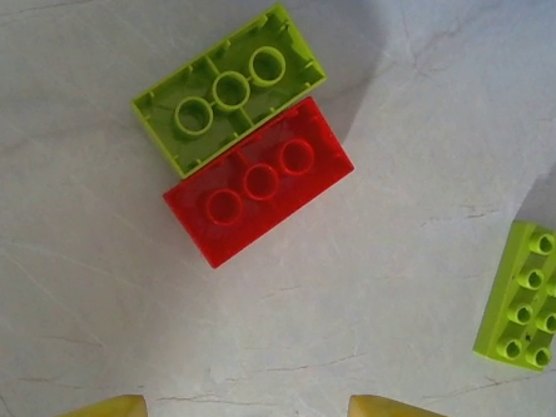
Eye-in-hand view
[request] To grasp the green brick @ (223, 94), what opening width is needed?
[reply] Somewhere near 31 mm.
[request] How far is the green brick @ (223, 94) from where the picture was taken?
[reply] About 175 mm from the camera.
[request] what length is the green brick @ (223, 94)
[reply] It's 64 mm long.
